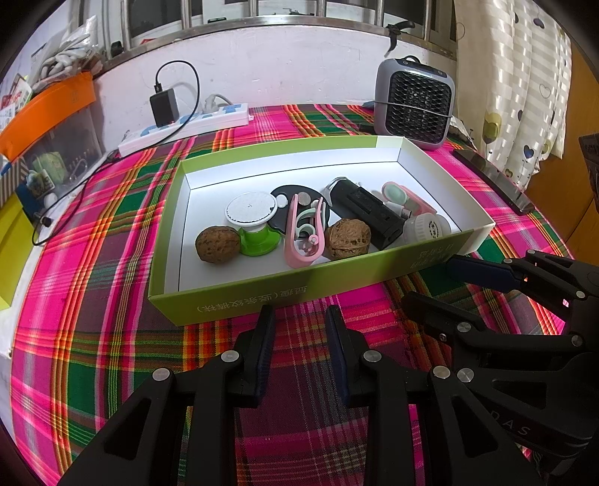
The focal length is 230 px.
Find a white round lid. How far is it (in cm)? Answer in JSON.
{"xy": [252, 208], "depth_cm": 13.8}
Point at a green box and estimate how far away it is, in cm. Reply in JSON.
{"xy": [190, 291], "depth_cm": 9.8}
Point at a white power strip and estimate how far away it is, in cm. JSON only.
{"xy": [236, 115], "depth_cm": 32.2}
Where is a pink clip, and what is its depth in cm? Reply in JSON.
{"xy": [296, 260], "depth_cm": 13.6}
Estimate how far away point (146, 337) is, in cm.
11.5
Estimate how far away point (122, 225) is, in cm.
18.2
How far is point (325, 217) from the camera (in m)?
0.157
